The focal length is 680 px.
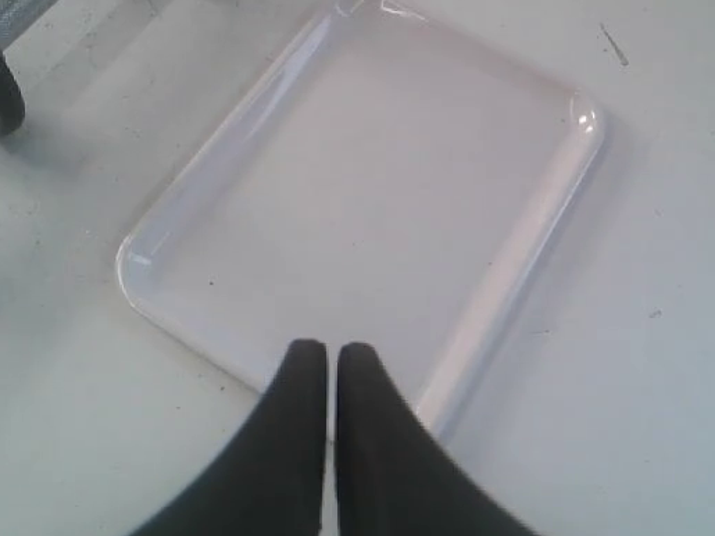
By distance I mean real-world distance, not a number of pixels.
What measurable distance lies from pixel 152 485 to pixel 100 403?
5.1 cm

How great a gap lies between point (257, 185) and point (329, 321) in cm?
9.7

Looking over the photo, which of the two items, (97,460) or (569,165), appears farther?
(569,165)

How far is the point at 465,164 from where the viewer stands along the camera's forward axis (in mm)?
410

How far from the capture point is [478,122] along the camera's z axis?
42.2 cm

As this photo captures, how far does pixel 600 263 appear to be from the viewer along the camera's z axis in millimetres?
384

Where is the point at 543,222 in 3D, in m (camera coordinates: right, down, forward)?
(0.106, -0.026, 0.394)

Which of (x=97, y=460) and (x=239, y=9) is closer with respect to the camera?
(x=97, y=460)

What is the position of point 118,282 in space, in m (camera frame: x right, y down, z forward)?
(-0.134, 0.008, 0.383)

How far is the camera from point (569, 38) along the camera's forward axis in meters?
0.449

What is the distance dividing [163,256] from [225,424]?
10.4cm

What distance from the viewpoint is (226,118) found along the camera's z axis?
428 mm

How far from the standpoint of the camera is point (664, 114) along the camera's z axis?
42.4cm

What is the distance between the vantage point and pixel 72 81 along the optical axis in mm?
443

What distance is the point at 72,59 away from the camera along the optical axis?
1.478 feet

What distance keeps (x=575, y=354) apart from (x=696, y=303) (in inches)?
2.87

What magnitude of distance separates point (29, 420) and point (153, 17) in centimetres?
27.6

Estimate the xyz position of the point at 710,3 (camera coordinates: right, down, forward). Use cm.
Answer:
(23.6, -17.8, 46.1)

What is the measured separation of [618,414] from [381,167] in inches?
7.32

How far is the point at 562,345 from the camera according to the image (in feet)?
1.200
